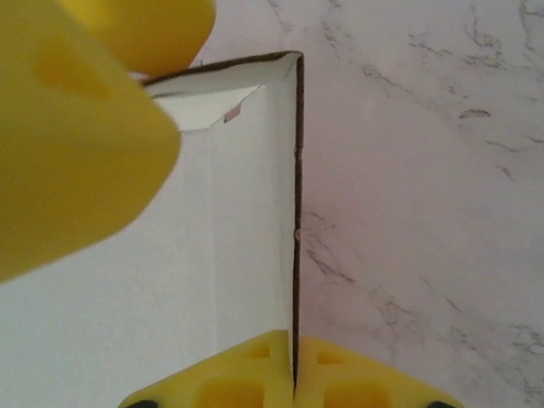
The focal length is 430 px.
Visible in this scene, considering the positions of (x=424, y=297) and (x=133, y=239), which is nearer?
(x=424, y=297)

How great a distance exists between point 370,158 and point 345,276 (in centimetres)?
6.4

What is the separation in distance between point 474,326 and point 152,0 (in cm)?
20.8

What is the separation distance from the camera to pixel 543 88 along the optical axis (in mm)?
204

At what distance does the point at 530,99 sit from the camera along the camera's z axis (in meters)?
0.206

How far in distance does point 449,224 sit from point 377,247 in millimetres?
38

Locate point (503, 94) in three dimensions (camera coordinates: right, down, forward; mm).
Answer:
(116, -55, 209)

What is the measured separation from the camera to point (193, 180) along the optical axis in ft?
0.855

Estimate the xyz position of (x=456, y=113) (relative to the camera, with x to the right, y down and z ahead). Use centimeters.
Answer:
(9.4, -4.6, 21.6)

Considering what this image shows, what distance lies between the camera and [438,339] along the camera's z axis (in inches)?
8.46

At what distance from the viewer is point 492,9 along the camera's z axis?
8.36 inches

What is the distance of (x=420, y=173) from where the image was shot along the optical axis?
0.220 metres

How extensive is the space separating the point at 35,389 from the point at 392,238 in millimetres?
251

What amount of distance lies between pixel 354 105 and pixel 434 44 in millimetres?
52

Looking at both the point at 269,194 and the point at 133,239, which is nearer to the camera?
the point at 269,194

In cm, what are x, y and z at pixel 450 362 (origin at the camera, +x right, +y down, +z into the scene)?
(8.9, 7.9, 21.3)

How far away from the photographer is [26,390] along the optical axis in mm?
295

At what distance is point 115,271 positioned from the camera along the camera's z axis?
0.279 meters

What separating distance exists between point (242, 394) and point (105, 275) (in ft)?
0.758

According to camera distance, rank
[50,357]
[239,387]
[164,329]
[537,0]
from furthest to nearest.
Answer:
1. [50,357]
2. [164,329]
3. [537,0]
4. [239,387]

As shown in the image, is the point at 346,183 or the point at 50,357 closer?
the point at 346,183

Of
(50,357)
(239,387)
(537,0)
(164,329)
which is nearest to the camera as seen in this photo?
(239,387)

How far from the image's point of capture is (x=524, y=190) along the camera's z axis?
0.673 ft
